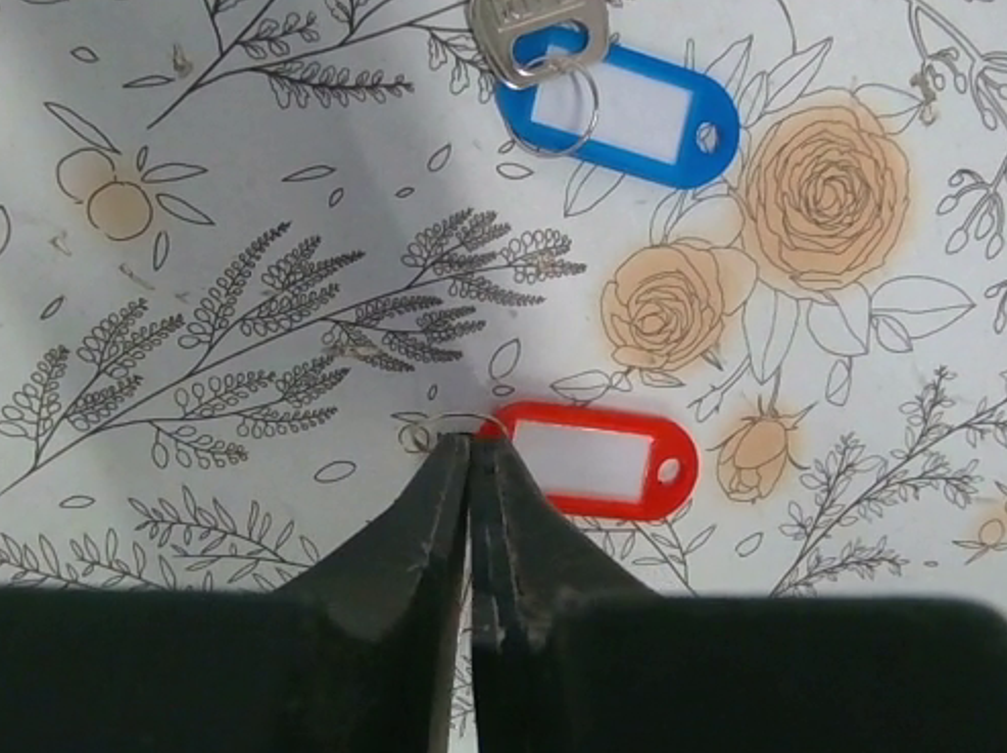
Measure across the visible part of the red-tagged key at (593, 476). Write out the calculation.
True size ≈ 2.3 cm
Edges: (589, 516), (600, 409)
Size in the image = √((600 − 589)² + (516 − 409)²) = 108 px
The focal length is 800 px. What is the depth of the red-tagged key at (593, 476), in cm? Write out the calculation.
Distance = focal length × true size / size in the image = 800 × 2.3 / 108 = 17.0 cm
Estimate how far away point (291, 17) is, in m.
0.138
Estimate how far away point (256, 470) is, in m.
0.151
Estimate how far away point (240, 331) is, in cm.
14.6
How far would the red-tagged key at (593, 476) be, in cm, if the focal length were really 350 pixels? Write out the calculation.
Distance = focal length × true size / size in the image = 350 × 2.3 / 108 = 7.5 cm
